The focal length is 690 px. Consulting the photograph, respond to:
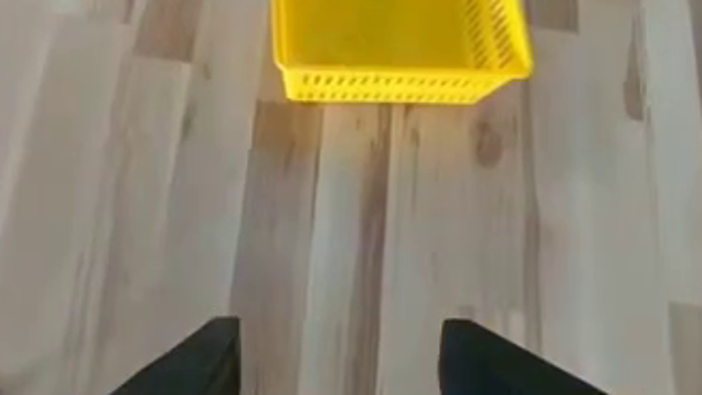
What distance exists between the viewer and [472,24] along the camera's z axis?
482mm

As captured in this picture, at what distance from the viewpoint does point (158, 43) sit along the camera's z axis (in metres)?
0.443

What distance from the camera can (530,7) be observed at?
0.516 metres

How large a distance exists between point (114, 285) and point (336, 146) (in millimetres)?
161

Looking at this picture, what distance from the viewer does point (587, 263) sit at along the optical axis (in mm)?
447

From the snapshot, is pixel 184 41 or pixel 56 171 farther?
pixel 184 41

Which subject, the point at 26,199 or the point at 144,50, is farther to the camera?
the point at 144,50

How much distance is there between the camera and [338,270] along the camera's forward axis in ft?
1.350

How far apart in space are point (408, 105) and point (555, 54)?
0.394ft

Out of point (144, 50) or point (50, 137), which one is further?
point (144, 50)

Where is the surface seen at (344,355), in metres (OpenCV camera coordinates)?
(-0.004, 0.090, 0.393)

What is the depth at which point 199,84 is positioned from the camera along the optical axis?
1.438ft

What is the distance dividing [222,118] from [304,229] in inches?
3.46

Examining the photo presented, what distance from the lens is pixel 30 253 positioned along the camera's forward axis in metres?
0.377

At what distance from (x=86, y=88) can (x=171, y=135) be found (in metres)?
0.062

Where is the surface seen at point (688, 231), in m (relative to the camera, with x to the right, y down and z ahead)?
(0.220, 0.023, 0.472)

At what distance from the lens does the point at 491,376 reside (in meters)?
0.085

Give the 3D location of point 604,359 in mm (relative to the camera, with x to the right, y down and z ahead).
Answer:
(152, 98, 426)

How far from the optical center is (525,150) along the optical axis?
470 millimetres

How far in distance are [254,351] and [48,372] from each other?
0.113m

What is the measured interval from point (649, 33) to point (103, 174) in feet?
1.312

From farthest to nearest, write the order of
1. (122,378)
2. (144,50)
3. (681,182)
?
1. (681,182)
2. (144,50)
3. (122,378)

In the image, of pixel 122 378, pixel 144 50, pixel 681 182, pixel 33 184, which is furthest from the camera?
pixel 681 182
